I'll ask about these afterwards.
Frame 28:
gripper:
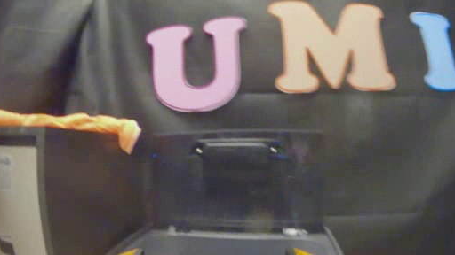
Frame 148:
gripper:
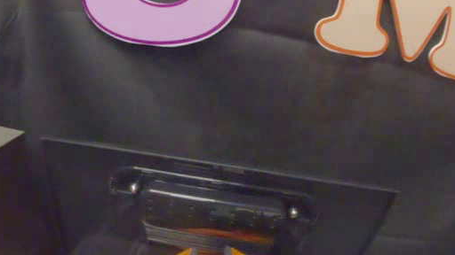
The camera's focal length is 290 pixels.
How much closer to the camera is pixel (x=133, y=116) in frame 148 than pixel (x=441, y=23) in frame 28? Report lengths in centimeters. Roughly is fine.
20 centimetres

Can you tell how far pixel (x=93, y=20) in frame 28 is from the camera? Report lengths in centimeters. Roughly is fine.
around 92 centimetres

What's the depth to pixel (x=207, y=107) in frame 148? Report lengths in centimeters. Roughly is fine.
around 44 centimetres

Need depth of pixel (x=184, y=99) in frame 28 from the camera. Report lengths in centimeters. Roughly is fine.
around 81 centimetres

